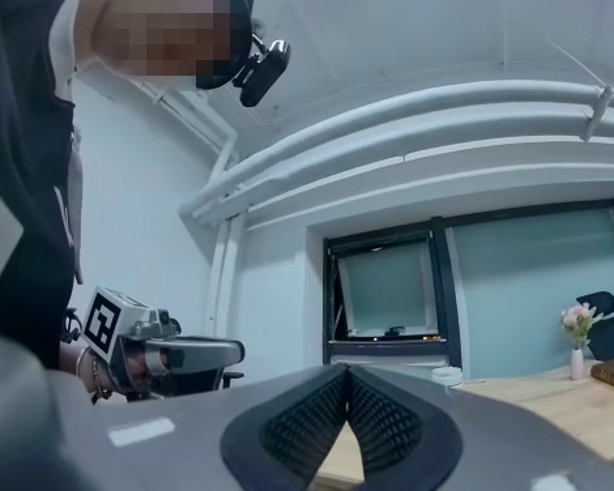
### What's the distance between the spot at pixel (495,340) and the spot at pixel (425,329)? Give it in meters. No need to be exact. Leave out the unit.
0.5

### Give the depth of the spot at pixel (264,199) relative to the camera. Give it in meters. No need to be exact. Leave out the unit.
1.5

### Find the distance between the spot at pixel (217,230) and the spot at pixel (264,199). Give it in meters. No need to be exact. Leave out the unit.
0.9

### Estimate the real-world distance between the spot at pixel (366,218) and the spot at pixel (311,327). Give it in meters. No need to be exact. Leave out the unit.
0.9

